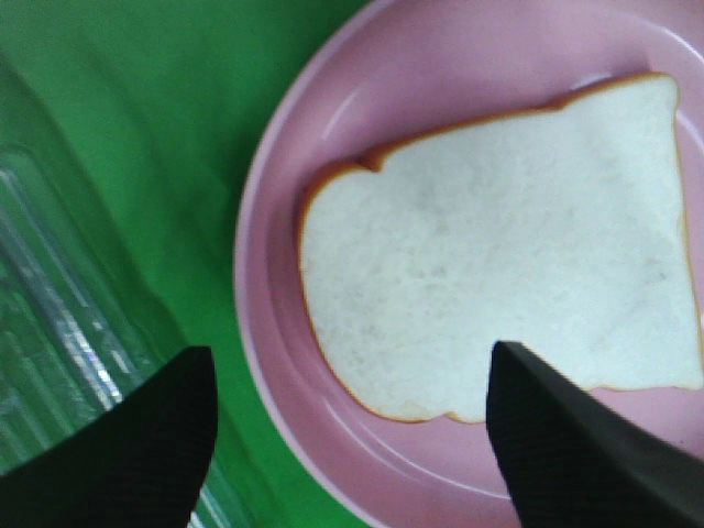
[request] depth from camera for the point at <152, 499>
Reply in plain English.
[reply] The z-distance from the camera to the point at <152, 499> is 8.5 centimeters.
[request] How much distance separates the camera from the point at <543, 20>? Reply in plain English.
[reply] The point at <543, 20> has a depth from the camera of 17.7 centimeters.
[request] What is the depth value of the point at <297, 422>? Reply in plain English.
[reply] Seen from the camera, the point at <297, 422> lies at a depth of 18.7 centimeters.
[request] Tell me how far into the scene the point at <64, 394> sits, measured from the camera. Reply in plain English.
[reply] From the look of it, the point at <64, 394> is 21.2 centimeters from the camera.
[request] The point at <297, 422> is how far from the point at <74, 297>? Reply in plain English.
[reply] The direct distance between the point at <74, 297> and the point at <297, 422> works out to 9.6 centimeters.
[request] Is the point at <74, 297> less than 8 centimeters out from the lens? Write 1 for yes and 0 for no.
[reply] 0
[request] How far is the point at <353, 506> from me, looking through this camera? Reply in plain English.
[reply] The point at <353, 506> sits 18.8 centimeters from the camera.
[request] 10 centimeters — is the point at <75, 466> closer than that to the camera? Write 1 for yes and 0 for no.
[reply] 1
